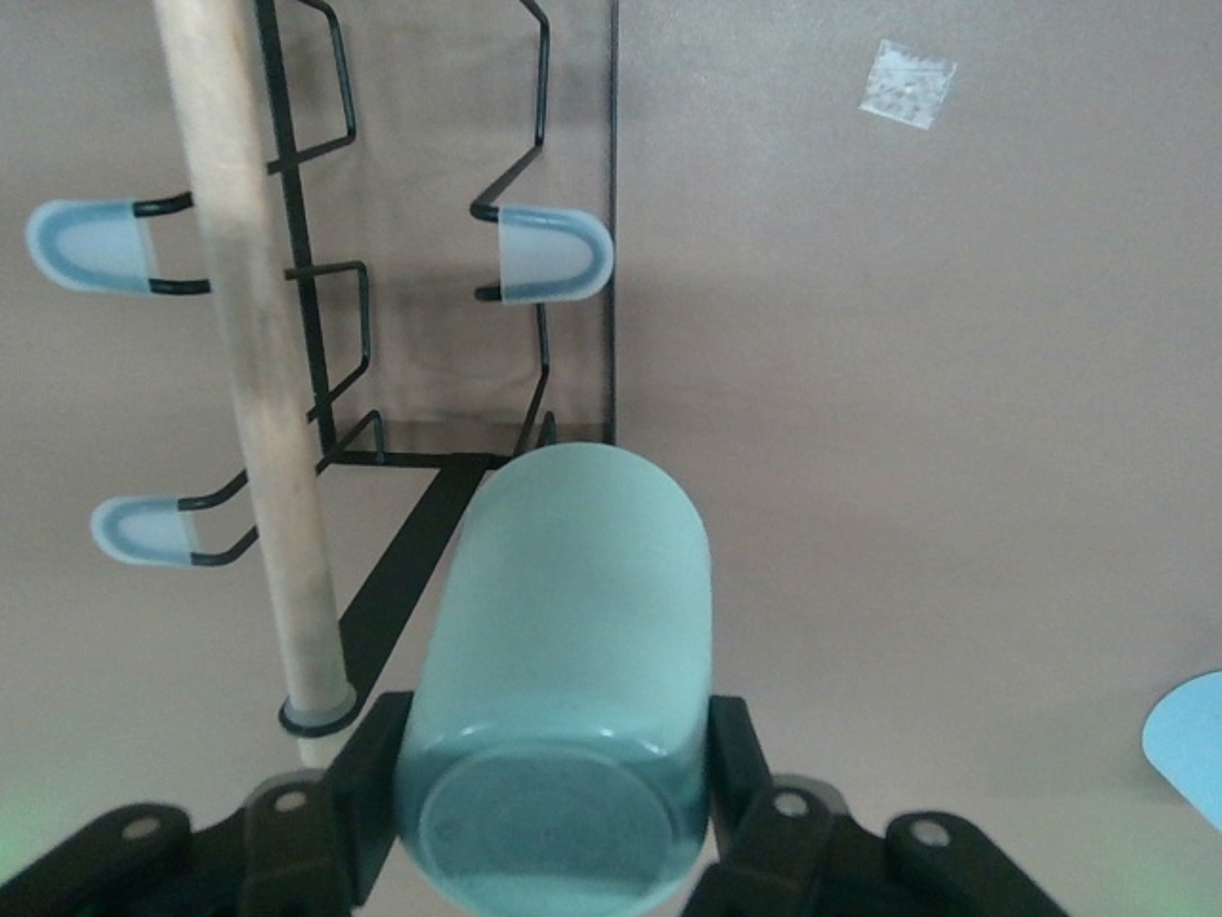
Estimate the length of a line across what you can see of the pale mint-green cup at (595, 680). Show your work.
Physical size ≈ 5.4 cm
Edges: (423, 676), (709, 684)
Size in pixels = sqrt((709 - 423)^2 + (684 - 676)^2) = 286 px
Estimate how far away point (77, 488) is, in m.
0.35
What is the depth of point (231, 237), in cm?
13.5
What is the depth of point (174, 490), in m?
0.35
